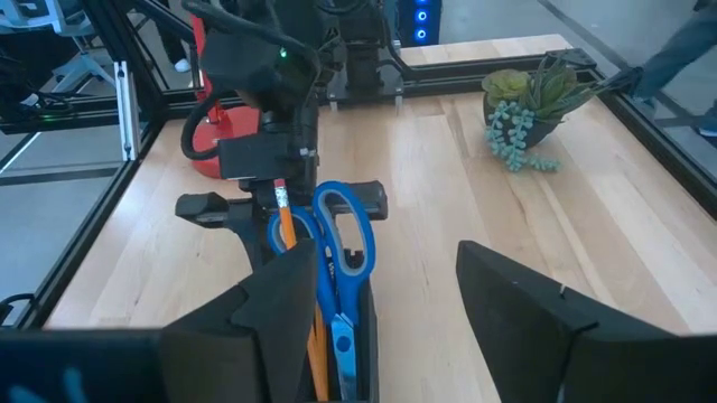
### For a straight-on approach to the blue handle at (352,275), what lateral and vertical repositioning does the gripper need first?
0.015 meters to the left, then 0.080 meters down

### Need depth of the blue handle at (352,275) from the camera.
0.249 meters

